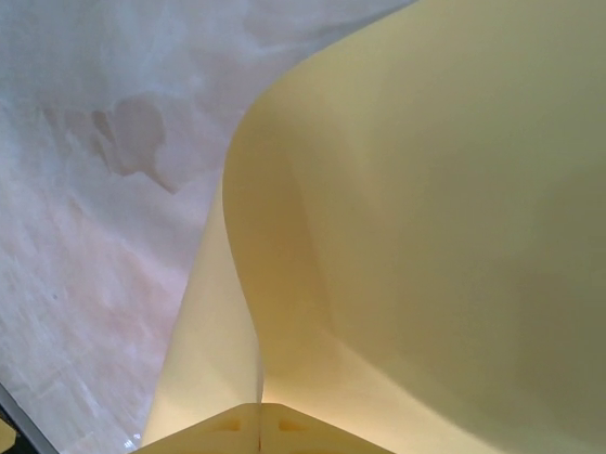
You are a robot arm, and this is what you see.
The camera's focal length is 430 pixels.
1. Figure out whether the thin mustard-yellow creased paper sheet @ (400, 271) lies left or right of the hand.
Right, no doubt.
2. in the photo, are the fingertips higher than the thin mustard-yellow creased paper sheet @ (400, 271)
No.
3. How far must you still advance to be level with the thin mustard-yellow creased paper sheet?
Around 0.9 centimeters forward.
